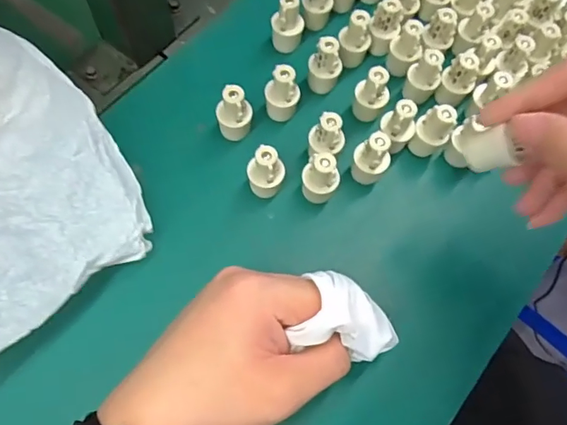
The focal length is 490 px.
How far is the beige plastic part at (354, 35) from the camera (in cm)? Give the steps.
Endpoints: (353, 10), (356, 67)
Real span ≈ 4.2 cm
Span in pixels = √((356 − 353)² + (67 − 10)²) = 57 px
Depth = focal length × real span ÷ span in pixels = 490 × 4.2 ÷ 57 = 36.1 cm
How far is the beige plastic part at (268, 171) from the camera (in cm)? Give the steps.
Endpoints: (265, 144), (265, 198)
Real span ≈ 3.5 cm
Span in pixels = 198 − 144 = 54 px
Depth = focal length × real span ÷ span in pixels = 490 × 3.5 ÷ 54 = 31.8 cm
